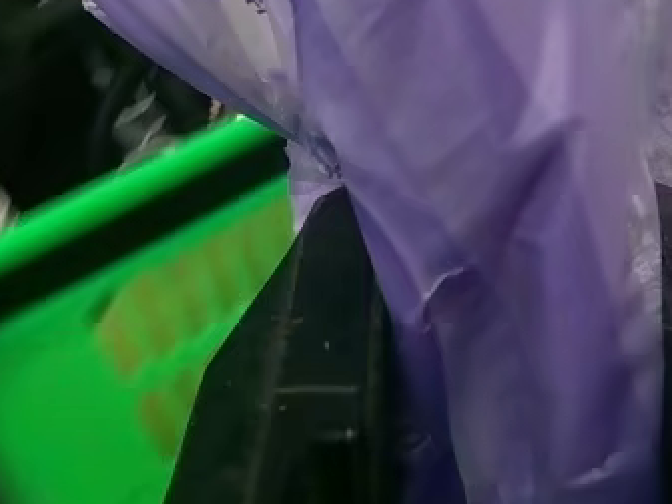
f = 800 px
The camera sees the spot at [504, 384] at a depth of 6.7cm.
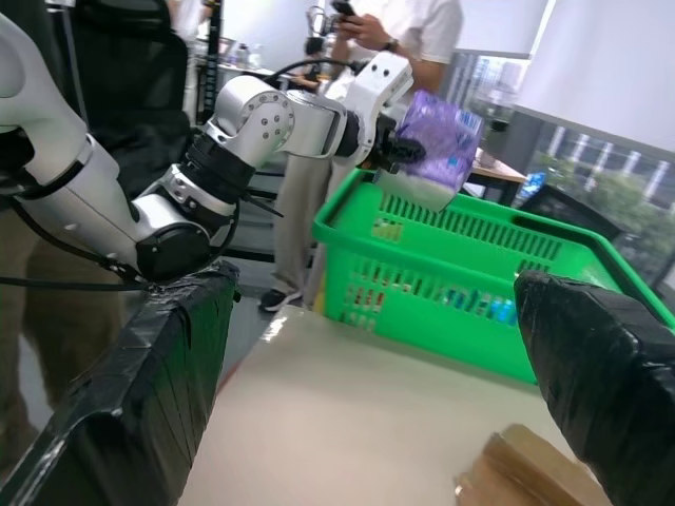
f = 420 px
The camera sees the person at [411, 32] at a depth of 109.8cm.
